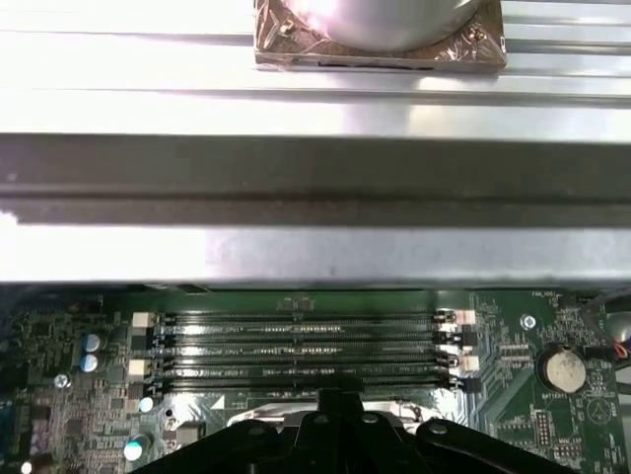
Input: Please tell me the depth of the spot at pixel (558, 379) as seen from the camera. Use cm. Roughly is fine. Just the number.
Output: 19
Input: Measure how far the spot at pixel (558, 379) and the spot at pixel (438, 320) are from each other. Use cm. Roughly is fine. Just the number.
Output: 7
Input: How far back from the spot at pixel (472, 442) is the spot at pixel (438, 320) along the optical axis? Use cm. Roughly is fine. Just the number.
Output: 10
